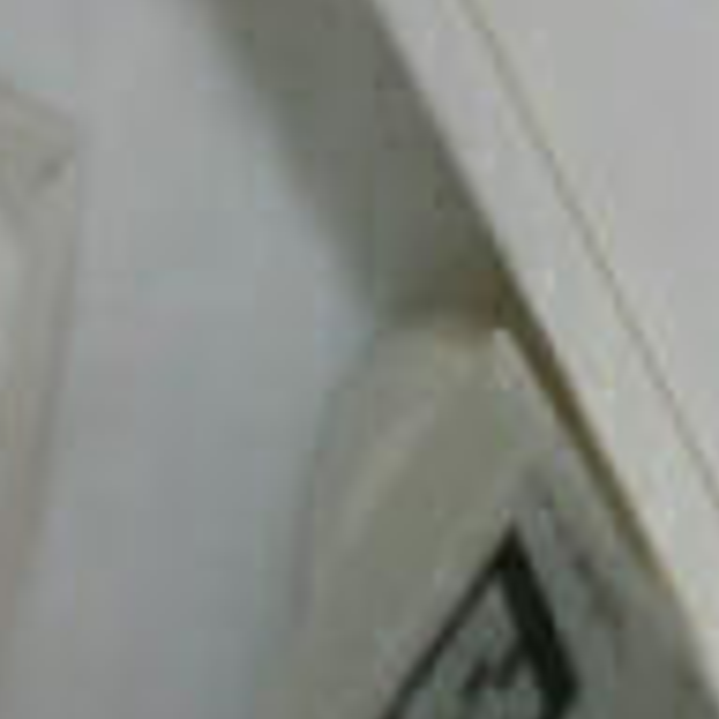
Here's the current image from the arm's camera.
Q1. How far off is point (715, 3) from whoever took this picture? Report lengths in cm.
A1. 11.5 centimetres

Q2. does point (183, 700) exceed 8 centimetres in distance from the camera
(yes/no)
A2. Yes

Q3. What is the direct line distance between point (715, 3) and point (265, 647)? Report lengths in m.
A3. 0.069 metres

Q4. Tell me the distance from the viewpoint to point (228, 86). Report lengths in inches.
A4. 5.4 inches

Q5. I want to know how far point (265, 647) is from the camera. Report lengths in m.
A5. 0.146 metres

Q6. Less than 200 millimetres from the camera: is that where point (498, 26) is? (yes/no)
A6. Yes

